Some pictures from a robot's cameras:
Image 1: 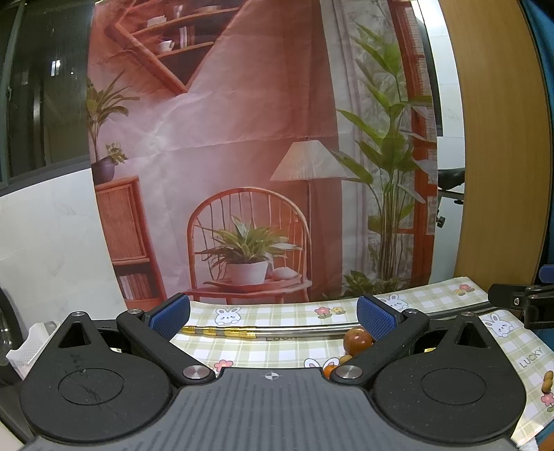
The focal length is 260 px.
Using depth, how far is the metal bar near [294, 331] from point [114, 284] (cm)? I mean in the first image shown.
98.2 centimetres
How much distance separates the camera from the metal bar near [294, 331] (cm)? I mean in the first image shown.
56.4 centimetres
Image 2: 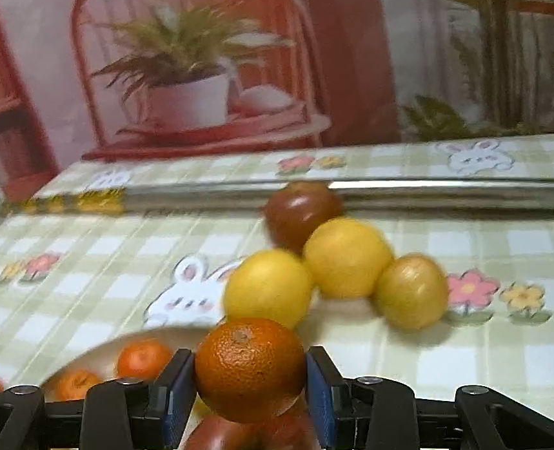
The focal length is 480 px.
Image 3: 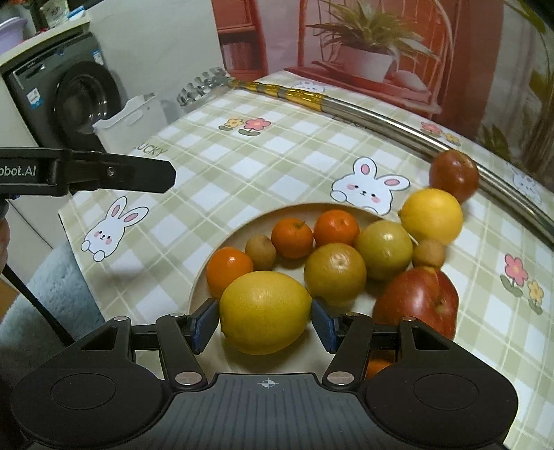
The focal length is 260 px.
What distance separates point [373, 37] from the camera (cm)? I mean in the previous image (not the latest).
66.8 centimetres
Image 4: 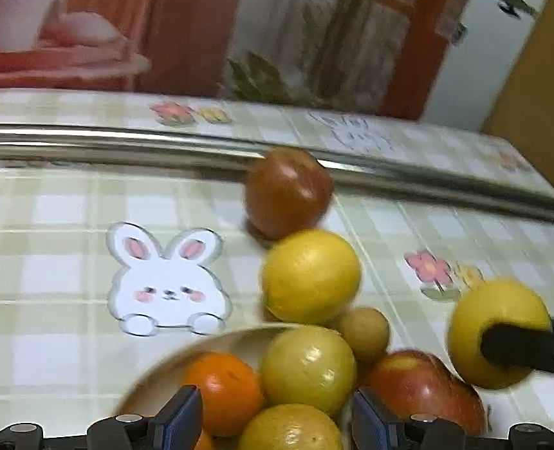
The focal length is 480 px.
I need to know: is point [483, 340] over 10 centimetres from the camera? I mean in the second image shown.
yes
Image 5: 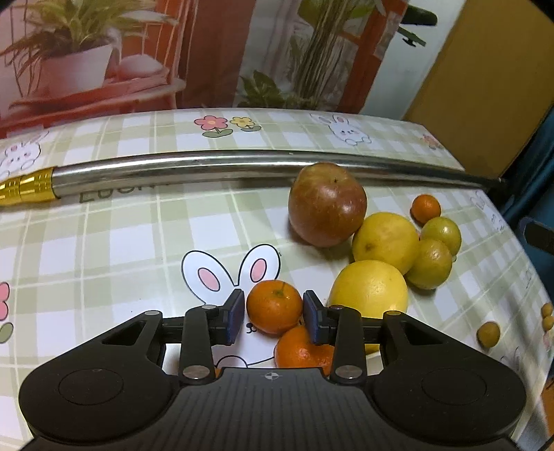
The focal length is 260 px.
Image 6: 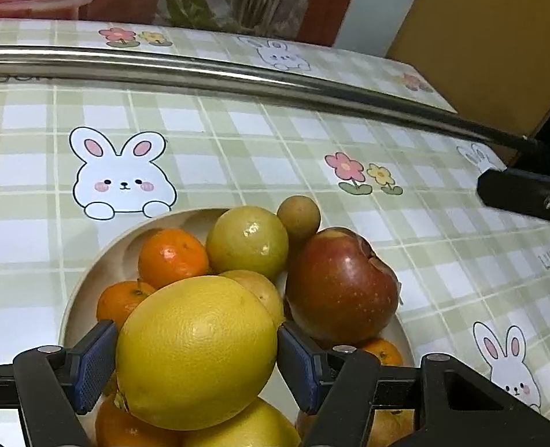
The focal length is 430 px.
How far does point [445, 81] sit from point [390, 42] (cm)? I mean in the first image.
63.3 centimetres
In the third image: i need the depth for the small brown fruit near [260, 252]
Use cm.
20.5 centimetres
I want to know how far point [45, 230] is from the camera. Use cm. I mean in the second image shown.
53.8 centimetres
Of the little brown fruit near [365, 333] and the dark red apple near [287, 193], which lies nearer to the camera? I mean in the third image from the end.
the little brown fruit
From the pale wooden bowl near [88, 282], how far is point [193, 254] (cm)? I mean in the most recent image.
5.5 centimetres
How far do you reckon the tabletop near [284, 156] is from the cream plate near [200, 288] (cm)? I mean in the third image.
20.8 centimetres
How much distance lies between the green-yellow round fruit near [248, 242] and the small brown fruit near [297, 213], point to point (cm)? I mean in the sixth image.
4.2 centimetres
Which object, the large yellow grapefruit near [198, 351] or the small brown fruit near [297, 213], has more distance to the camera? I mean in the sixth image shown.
the small brown fruit
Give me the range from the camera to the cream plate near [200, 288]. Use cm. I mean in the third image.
19.5 centimetres
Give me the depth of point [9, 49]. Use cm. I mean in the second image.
76.5 centimetres
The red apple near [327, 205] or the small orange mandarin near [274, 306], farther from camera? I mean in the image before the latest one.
the red apple
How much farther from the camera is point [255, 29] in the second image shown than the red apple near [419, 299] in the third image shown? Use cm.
55.9 centimetres
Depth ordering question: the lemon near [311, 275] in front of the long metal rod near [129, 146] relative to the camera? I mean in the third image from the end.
yes
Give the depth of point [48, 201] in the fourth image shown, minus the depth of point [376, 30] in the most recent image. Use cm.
-88.0 centimetres
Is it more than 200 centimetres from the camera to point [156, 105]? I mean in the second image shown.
no
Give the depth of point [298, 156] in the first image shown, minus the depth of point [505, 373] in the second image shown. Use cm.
50.8 centimetres
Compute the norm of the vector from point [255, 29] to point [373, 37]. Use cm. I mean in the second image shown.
17.8 centimetres
